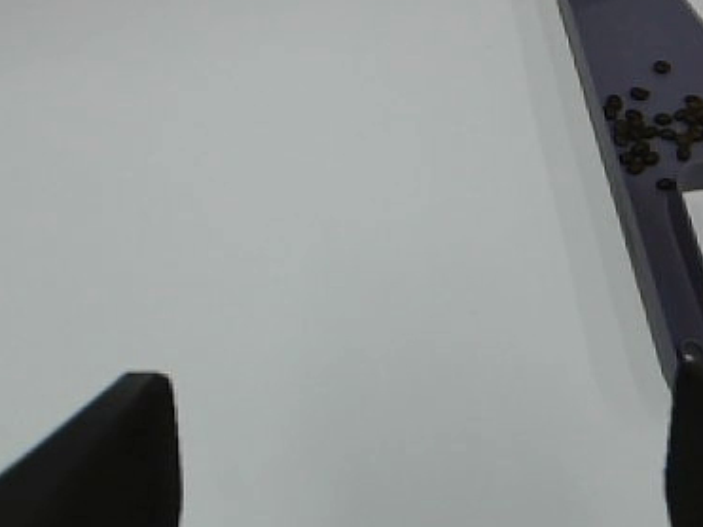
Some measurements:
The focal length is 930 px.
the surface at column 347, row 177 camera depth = 18.6 inches
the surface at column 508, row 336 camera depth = 16.2 inches
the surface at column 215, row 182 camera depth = 18.7 inches
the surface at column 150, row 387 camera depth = 4.4 inches
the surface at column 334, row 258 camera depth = 17.4 inches
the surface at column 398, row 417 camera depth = 15.4 inches
